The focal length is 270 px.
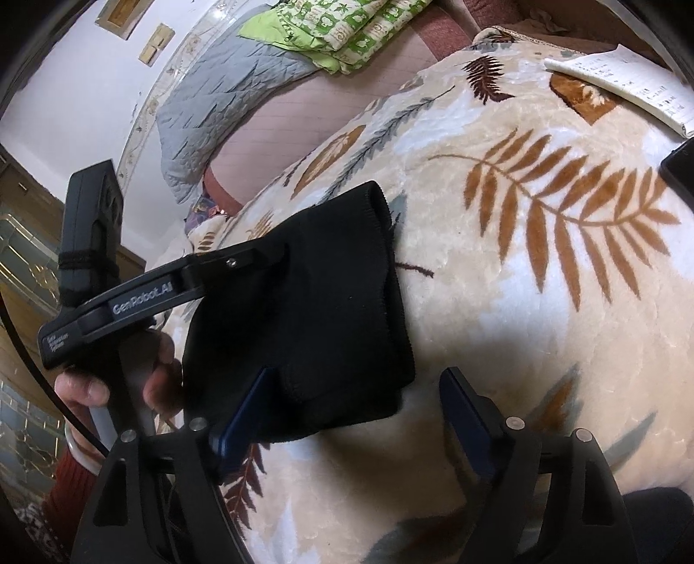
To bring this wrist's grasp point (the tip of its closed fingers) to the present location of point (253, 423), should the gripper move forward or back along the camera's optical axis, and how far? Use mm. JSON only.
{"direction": "back", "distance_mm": 40}

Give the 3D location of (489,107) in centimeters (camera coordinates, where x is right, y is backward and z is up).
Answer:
(13.1, -18.2, 18.4)

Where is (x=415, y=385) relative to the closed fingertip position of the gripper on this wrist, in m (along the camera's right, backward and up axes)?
(0.030, 0.000, -0.008)

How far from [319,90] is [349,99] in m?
0.070

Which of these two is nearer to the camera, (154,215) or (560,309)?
(560,309)

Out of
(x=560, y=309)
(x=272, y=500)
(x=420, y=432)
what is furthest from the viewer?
(x=272, y=500)

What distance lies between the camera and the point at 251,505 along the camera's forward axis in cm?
15.3

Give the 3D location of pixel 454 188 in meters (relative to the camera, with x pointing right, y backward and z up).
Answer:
(0.072, -0.170, 0.079)

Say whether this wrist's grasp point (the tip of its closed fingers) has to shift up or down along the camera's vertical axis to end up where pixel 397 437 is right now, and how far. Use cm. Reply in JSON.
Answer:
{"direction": "down", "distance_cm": 3.4}

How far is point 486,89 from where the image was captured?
0.196m

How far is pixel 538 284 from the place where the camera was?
10.7cm

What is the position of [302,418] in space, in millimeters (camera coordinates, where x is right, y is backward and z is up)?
(-27, -130, -63)

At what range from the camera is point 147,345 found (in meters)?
0.129

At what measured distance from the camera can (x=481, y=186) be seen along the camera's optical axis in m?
0.156

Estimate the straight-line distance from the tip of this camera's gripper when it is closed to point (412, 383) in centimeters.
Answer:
3.0

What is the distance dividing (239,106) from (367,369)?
2.174 ft

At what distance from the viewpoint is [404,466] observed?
0.369 ft

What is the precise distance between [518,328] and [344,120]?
0.564 meters

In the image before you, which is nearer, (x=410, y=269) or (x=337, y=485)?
(x=337, y=485)

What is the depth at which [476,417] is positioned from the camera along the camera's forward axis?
3.01 inches

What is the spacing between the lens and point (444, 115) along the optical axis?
223mm

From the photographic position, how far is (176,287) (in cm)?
10.0

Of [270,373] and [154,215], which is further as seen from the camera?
[154,215]

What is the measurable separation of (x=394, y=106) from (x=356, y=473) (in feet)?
1.446

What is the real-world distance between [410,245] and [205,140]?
2.217ft

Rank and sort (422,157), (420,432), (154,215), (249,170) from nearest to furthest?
(420,432)
(422,157)
(249,170)
(154,215)

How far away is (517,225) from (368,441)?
14.7cm
